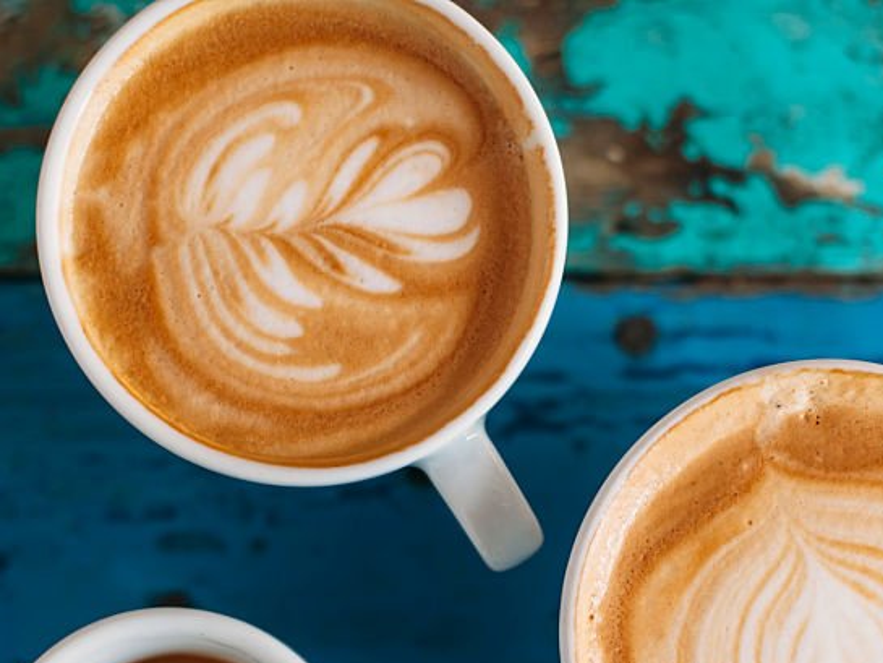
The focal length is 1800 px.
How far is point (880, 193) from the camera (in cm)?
36.2
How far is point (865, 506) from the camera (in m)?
0.328
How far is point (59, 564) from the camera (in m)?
0.357
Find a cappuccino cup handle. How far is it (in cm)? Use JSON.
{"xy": [485, 498], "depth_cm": 33.0}
